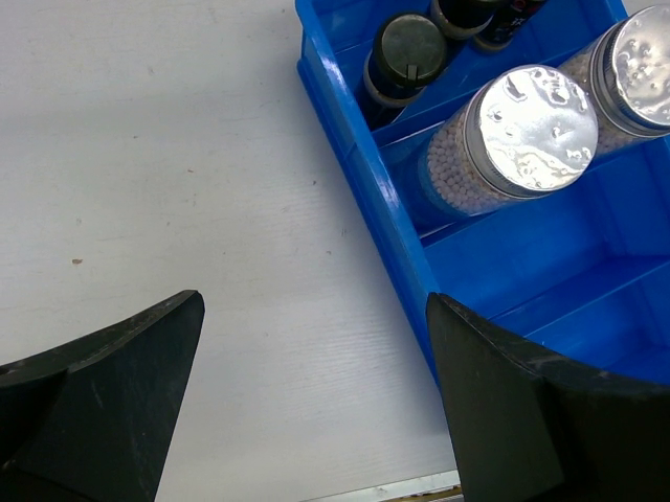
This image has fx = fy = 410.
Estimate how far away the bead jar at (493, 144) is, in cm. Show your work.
True span ≈ 5.2 cm
Opposite edges: (471, 99), (522, 201)
Apparent span = √((522 - 471)² + (201 - 99)²) = 114 px
Distance = focal length × true span / apparent span = 410 × 5.2 / 114 = 18.7 cm
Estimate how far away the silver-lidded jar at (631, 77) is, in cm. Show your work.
True span ≈ 5.5 cm
Opposite edges: (611, 29), (657, 136)
Apparent span = √((657 - 611)² + (136 - 29)²) = 116 px
Distance = focal length × true span / apparent span = 410 × 5.5 / 116 = 19.4 cm
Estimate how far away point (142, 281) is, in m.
0.306
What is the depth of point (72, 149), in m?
0.302
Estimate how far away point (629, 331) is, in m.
0.342
